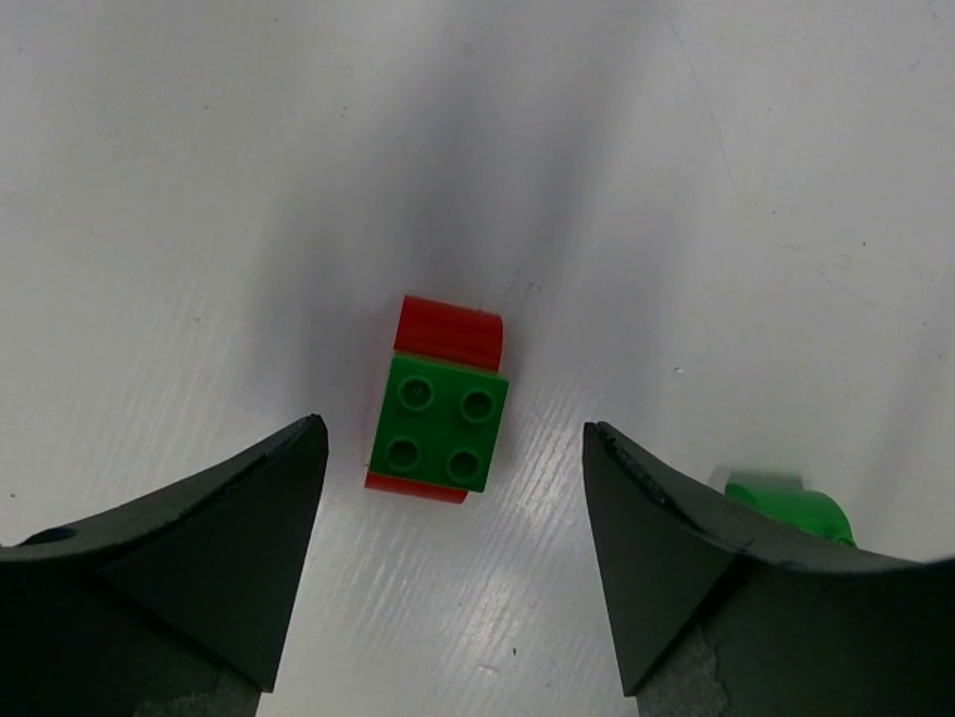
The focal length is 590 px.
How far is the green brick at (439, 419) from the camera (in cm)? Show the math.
True span ≈ 3.1 cm
Endpoints: (426, 482), (452, 365)
Span in pixels = √((452 − 426)² + (482 − 365)²) = 120 px
Depth = focal length × true span / span in pixels = 590 × 3.1 / 120 = 15.2 cm
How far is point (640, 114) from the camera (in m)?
0.186
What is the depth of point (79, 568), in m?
0.061
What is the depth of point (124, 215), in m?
0.171
